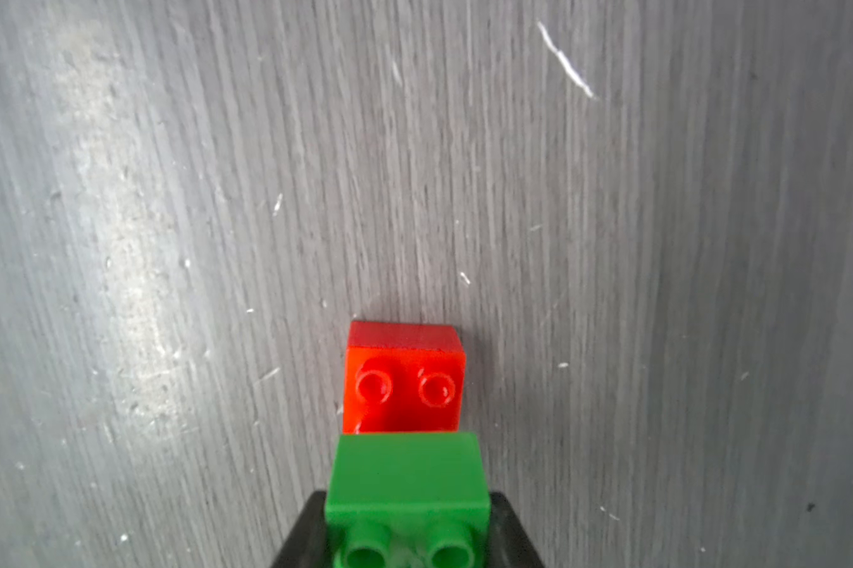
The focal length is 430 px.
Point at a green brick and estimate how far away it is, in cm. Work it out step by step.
Position in the image: (409, 506)
Endpoints: (329, 534), (487, 531)
Size in the image = √((487 - 329)² + (534 - 531)²) = 158 px
True size ≈ 2.9 cm
Distance from the camera = focal length × true size / size in the image = 430 × 2.9 / 158 = 7.9 cm
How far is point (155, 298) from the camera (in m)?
0.12
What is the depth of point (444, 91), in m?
0.11
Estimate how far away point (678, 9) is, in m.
0.11
